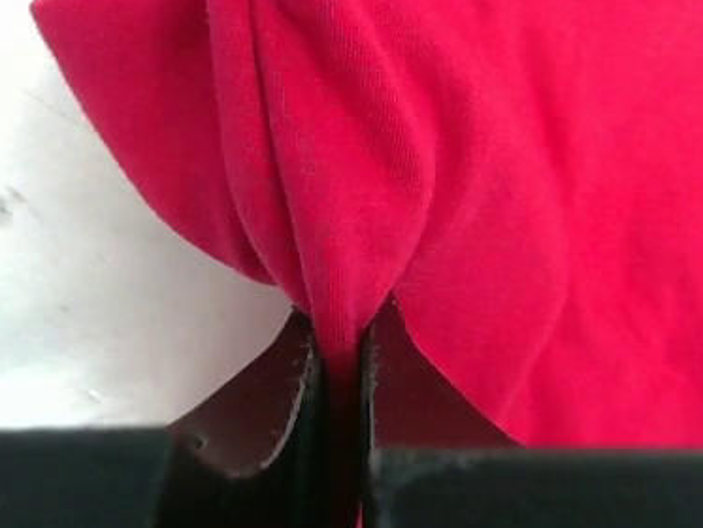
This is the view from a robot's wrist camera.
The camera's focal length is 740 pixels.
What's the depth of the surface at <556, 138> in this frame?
20.6 cm
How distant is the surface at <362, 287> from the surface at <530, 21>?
10.9 cm
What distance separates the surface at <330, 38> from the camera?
12.2 cm
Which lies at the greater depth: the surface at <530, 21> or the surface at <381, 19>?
the surface at <530, 21>
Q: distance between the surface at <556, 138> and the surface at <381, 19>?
8.7 cm
